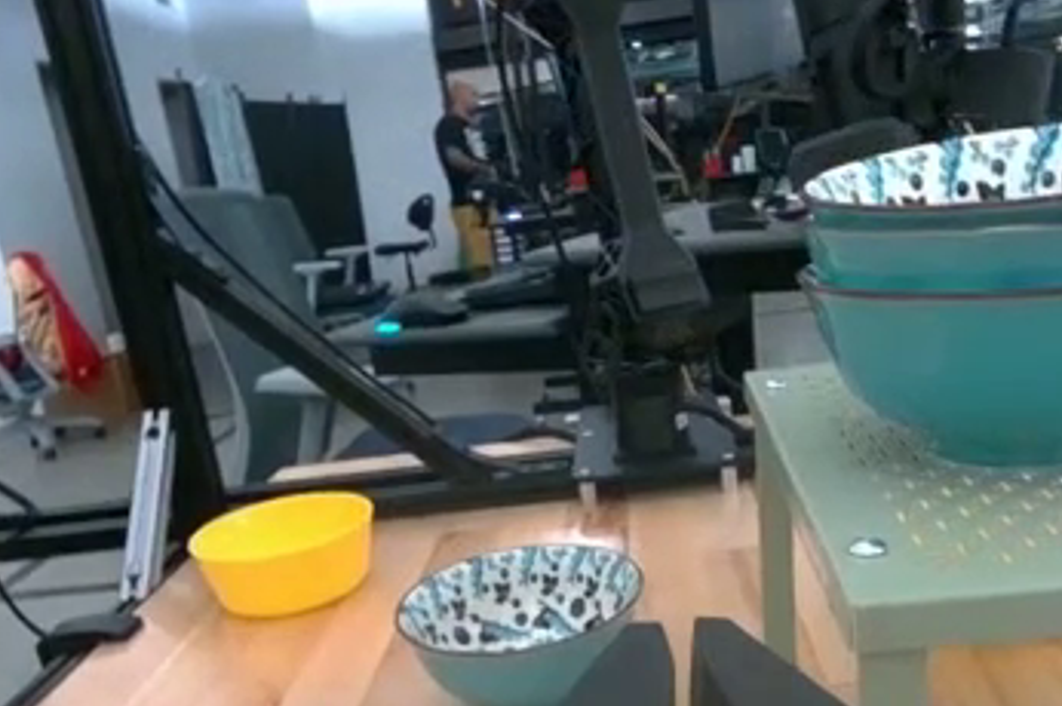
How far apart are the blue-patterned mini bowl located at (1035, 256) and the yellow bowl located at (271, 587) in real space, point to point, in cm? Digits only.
50.4
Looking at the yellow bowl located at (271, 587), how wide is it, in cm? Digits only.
10.3
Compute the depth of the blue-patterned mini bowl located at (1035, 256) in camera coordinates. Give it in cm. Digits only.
22.7
